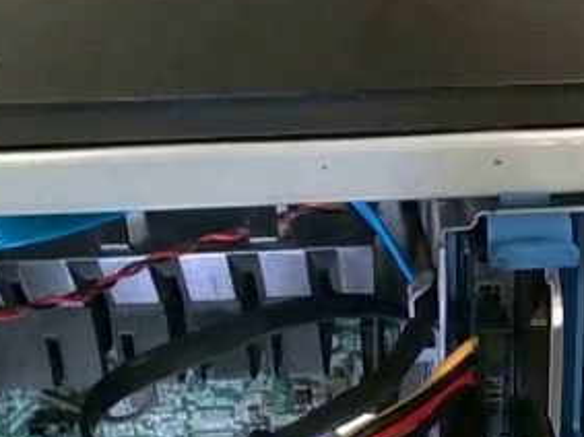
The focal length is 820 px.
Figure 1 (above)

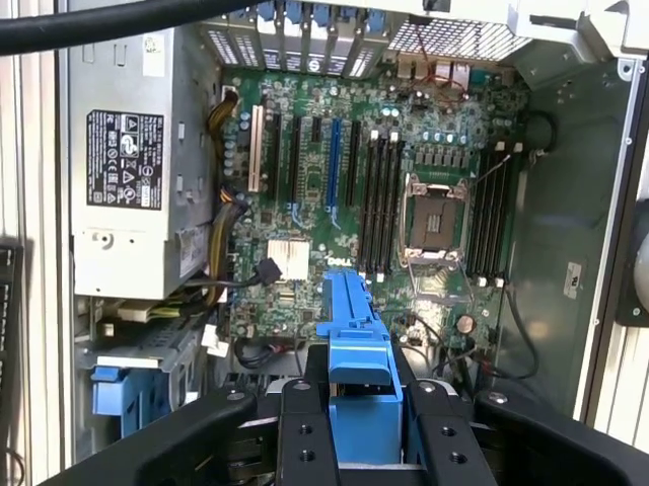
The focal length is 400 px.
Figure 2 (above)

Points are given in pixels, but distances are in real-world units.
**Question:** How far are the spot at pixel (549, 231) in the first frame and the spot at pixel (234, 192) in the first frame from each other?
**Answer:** 5.9 cm

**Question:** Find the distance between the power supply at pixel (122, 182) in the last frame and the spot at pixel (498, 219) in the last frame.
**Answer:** 37.7 cm

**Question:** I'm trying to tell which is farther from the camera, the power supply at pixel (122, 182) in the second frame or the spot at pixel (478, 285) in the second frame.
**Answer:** the spot at pixel (478, 285) in the second frame

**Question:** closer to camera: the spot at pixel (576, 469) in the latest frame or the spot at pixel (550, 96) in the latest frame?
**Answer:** the spot at pixel (576, 469) in the latest frame

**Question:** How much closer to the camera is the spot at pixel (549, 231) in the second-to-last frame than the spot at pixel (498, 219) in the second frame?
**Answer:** 29.6 cm

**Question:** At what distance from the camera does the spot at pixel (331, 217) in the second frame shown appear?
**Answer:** 43.2 cm

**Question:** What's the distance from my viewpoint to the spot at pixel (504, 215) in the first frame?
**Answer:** 15.1 cm

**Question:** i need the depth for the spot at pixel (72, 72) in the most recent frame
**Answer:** 25.8 cm

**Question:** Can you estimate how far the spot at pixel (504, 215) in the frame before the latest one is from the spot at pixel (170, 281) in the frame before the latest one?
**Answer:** 10.7 cm

